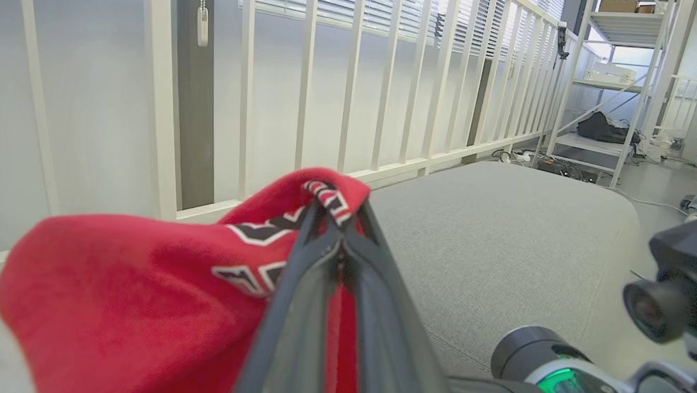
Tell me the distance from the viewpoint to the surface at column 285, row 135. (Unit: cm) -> 119 cm
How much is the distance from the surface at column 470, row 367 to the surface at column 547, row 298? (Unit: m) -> 0.18 m
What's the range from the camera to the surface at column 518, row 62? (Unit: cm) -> 234 cm
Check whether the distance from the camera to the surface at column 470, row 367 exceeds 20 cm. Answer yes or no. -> yes
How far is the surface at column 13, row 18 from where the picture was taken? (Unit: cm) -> 59 cm
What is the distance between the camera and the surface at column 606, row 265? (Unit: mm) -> 655 mm
